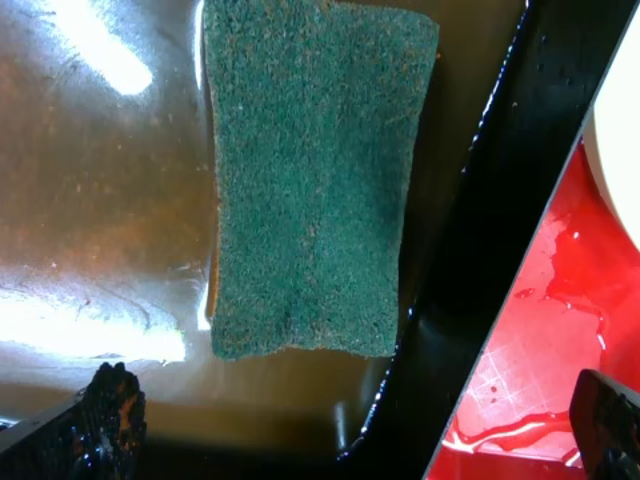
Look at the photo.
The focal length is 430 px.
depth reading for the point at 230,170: 13 cm
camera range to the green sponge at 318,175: 13 cm
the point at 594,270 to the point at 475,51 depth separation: 3 cm
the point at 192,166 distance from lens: 13 cm
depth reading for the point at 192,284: 14 cm
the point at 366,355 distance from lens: 15 cm
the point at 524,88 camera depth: 13 cm
